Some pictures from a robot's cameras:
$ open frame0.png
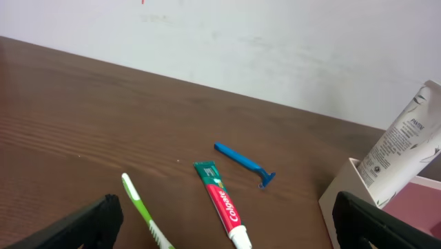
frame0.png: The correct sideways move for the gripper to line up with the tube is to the right.
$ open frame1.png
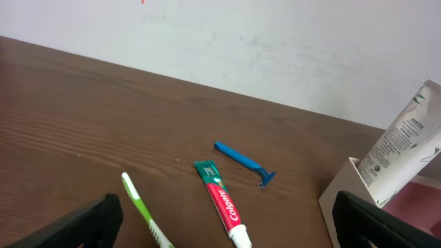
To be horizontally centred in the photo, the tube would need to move left.
